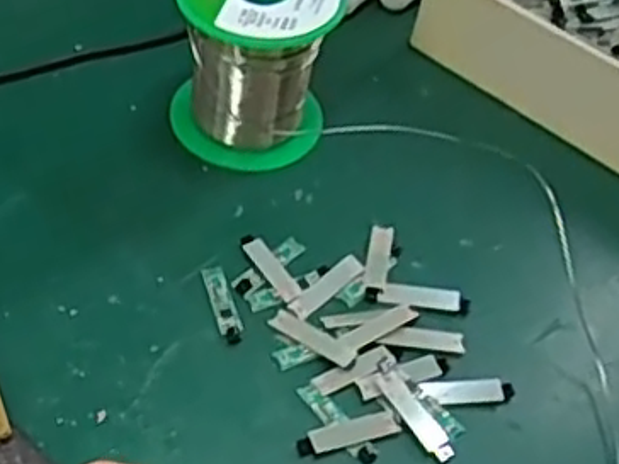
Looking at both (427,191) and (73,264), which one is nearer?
(73,264)

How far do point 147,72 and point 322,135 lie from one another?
89mm

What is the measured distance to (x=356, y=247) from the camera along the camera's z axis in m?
0.391

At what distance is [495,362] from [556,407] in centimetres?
2.6

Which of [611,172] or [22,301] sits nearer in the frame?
[22,301]

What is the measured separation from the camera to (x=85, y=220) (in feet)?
1.256

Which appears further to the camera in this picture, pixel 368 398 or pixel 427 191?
pixel 427 191

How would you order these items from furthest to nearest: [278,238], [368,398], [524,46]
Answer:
[524,46] → [278,238] → [368,398]

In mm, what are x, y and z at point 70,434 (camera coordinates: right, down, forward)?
(-82, 70, 317)

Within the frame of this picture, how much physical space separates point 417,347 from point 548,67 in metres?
0.153

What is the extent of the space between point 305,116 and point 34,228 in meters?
0.133

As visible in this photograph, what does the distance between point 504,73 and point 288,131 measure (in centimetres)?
10.7

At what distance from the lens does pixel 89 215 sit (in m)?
0.385

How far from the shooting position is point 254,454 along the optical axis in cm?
32.7

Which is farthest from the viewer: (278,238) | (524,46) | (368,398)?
(524,46)

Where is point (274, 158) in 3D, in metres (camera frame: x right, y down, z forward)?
(-0.016, -0.032, 0.423)

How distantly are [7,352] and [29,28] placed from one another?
187 mm

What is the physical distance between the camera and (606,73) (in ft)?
1.398

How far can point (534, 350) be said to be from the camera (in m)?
0.367

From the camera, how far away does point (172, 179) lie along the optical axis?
405 mm

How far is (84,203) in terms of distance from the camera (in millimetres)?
388

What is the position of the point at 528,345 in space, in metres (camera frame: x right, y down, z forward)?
(0.080, 0.043, 0.368)

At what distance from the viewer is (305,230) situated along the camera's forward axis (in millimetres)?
396
